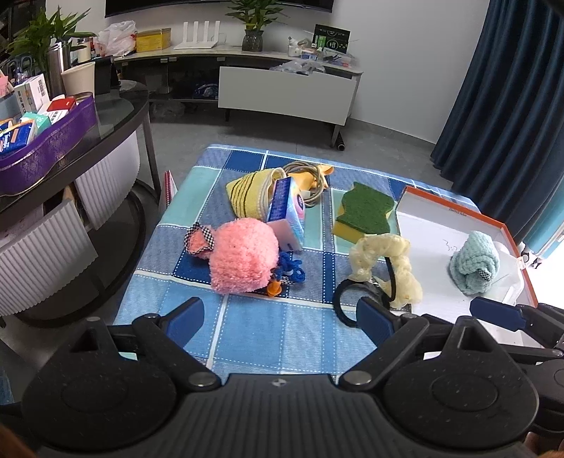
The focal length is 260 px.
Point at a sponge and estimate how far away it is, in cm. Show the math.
Position in the image: (365, 209)
Endpoints: (340, 207), (388, 223)
Size in pixels = √((388 - 340)² + (223 - 207)²) = 51 px
Actual size ≈ 6.7 cm
Distance = focal length × actual size / size in pixels = 260 × 6.7 / 51 = 34.2 cm
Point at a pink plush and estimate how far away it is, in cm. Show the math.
Position in the image: (243, 256)
Endpoints: (225, 223), (256, 289)
Size in pixels = √((256 - 225)² + (289 - 223)²) = 73 px
Actual size ≈ 6.5 cm
Distance = focal length × actual size / size in pixels = 260 × 6.5 / 73 = 23.2 cm
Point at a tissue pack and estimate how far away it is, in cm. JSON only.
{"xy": [286, 215], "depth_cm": 26.7}
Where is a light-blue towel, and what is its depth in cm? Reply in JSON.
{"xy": [474, 266], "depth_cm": 26.0}
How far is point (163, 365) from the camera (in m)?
0.064
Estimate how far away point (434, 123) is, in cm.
146.2
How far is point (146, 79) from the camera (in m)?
1.110
